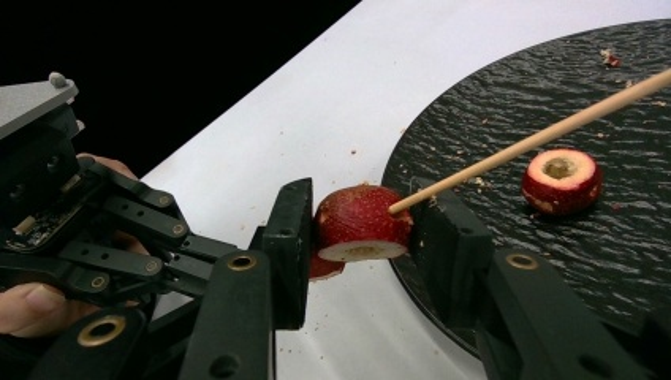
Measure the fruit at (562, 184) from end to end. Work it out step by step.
Real size ~ 3.0 cm
Opposite edges: (562, 149), (562, 214)
Size in the image = 214 - 149 = 65 px
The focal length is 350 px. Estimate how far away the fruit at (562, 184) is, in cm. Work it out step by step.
Depth = focal length * real size / size in the image = 350 * 3.0 / 65 = 16.2 cm
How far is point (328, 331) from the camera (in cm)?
19.0
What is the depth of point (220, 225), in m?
0.31
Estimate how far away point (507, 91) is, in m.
0.22
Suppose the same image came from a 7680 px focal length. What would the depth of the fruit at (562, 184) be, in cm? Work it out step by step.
Depth = focal length * real size / size in the image = 7680 * 3.0 / 65 = 354.5 cm
